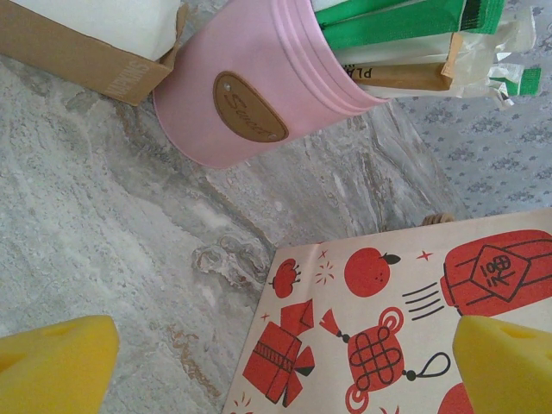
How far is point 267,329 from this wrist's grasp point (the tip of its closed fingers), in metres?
0.195

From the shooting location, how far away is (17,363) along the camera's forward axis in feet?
0.217

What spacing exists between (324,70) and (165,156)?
14.8cm

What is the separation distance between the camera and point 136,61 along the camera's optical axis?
0.657ft

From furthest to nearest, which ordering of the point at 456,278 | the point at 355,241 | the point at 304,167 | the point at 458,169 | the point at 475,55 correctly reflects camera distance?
the point at 458,169, the point at 304,167, the point at 355,241, the point at 456,278, the point at 475,55

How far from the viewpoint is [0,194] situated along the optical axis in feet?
0.615

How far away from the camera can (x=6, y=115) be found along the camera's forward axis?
0.641ft

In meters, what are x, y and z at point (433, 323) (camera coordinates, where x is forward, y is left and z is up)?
(0.190, -0.087, -0.066)

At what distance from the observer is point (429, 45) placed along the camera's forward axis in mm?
133

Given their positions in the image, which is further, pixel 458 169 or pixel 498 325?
pixel 458 169

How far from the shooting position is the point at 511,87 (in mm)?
170

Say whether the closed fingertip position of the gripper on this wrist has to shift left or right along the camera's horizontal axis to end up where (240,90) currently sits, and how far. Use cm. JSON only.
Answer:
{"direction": "left", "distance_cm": 2.5}

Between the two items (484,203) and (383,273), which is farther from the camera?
(484,203)

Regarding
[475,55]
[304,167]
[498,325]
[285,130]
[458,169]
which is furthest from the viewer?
[458,169]

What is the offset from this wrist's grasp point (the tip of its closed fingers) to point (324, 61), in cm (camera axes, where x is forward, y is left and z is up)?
(7.3, -2.1, 10.7)

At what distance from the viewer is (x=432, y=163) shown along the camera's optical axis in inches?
26.29

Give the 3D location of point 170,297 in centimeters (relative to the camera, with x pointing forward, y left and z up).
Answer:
(24.7, 8.0, -6.6)

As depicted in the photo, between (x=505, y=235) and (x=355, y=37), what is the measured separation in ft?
0.448

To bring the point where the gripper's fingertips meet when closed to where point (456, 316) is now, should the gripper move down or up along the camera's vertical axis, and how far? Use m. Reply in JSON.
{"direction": "down", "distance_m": 0.024}

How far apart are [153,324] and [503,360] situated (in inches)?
8.56

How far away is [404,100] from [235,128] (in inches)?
19.91

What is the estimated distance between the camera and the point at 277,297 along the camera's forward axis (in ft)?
0.949

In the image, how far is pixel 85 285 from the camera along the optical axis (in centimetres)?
21.0

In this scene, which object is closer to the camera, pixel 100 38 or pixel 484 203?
pixel 100 38

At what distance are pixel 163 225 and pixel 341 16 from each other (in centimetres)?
18.3

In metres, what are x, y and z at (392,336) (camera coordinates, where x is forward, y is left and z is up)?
(0.201, -0.067, -0.077)

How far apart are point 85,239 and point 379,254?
0.646ft
